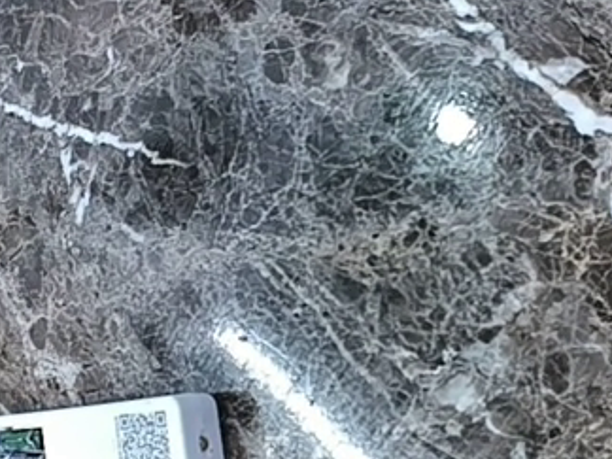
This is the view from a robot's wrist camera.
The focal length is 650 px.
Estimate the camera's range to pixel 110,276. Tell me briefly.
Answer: Close to 26.8 cm.
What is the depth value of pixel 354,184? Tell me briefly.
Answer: It's 20.3 cm away.
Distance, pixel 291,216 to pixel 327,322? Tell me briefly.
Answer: My estimate is 3.8 cm.
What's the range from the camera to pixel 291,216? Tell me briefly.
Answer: The camera is 21.6 cm from pixel 291,216.
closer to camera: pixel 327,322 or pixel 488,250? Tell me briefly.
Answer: Closer: pixel 488,250
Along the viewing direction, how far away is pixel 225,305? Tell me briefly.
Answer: About 22.7 cm.
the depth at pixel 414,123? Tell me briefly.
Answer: 19.4 cm, roughly.
